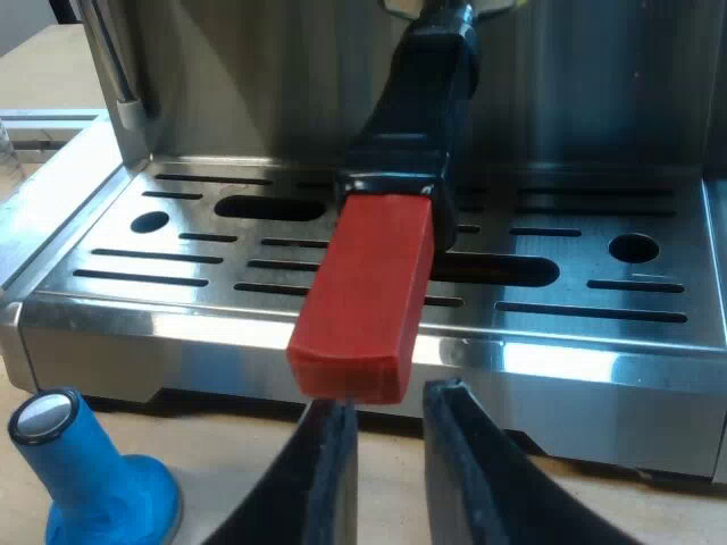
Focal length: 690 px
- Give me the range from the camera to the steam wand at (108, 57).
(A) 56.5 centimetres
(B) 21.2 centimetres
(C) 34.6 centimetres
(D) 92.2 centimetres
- C
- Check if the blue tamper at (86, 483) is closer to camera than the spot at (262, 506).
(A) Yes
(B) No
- B
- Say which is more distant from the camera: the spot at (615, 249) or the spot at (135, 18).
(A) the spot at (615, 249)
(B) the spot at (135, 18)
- B
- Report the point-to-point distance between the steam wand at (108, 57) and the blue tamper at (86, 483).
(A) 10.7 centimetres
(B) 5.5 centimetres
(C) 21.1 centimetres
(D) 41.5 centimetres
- C
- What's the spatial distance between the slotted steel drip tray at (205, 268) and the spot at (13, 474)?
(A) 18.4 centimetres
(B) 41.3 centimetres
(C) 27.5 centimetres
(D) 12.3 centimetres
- D
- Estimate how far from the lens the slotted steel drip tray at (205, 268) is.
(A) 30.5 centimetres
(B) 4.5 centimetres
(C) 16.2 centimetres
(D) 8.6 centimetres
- A
